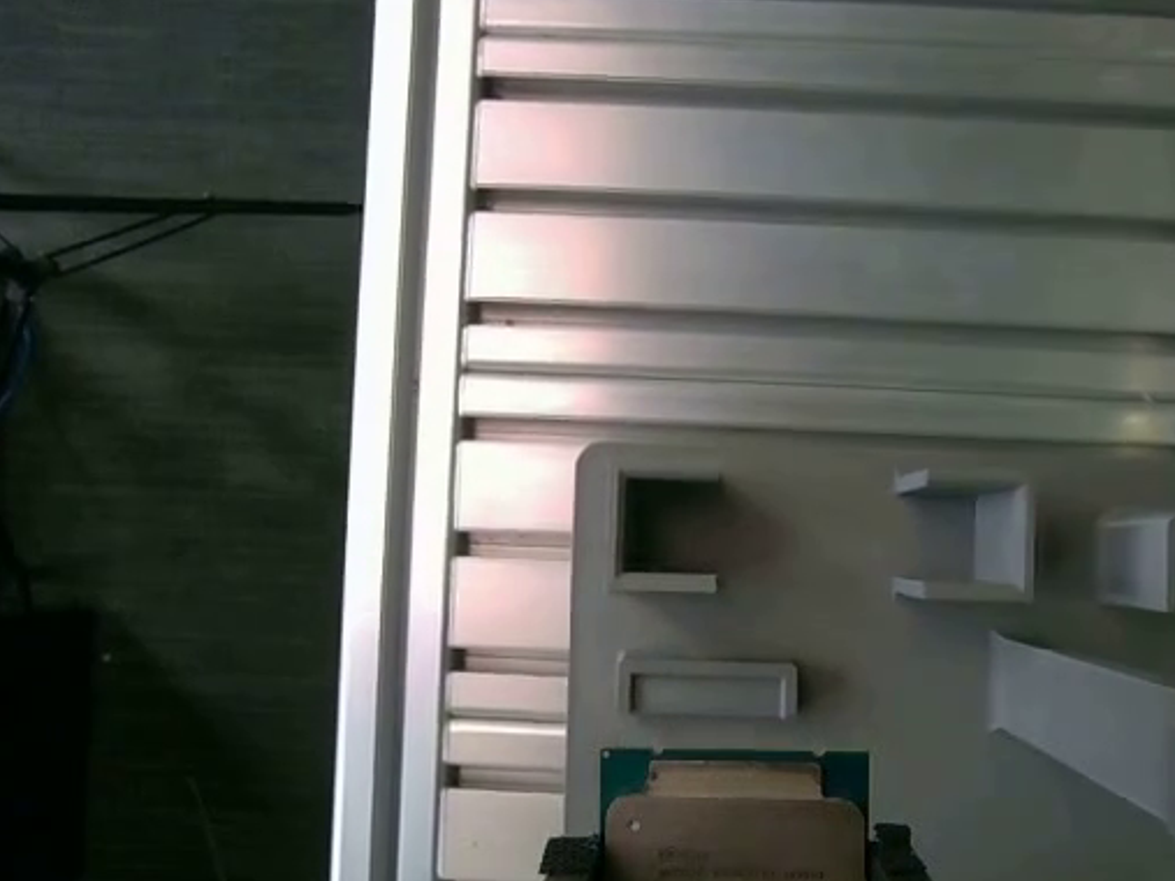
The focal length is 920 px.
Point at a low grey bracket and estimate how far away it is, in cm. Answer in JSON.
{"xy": [659, 687], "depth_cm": 29.9}
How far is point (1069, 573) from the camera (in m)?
0.309
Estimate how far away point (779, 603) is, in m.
0.309
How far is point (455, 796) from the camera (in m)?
0.315
